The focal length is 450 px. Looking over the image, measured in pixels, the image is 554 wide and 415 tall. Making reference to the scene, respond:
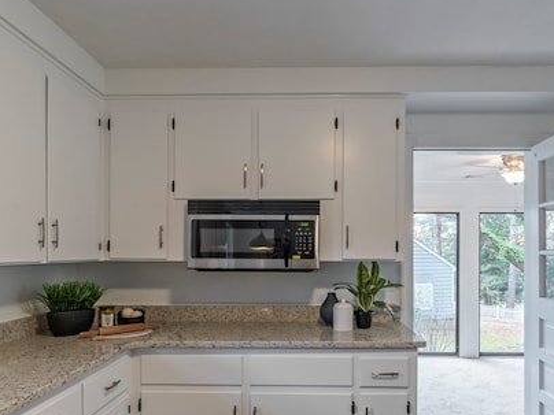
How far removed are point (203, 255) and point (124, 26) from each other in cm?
121

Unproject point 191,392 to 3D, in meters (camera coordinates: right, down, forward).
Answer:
(-0.42, 0.93, 2.26)

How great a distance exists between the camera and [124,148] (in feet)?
8.96

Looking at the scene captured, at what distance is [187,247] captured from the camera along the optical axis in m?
2.60

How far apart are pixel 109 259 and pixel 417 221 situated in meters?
4.33

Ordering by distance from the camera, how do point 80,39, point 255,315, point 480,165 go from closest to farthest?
1. point 80,39
2. point 255,315
3. point 480,165

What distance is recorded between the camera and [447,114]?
2986mm

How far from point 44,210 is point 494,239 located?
542 centimetres

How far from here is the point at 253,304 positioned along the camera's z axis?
2873mm

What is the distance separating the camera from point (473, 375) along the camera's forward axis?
15.9ft

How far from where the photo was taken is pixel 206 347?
225 centimetres

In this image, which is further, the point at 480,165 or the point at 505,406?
the point at 480,165

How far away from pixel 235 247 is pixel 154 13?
4.01 ft

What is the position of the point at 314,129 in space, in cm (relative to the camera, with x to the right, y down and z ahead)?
(22, -45, 263)

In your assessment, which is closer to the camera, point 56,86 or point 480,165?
point 56,86

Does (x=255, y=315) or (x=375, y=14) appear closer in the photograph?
(x=375, y=14)

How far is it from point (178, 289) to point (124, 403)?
0.88 m

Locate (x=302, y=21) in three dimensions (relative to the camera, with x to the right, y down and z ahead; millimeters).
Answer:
(119, -838, 2088)

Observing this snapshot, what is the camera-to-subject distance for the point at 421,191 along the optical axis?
5.81 meters

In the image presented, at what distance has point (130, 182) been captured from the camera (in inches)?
107

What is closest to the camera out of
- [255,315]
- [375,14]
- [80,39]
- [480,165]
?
[375,14]

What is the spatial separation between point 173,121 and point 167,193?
0.42 m

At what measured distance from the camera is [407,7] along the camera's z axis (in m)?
1.93
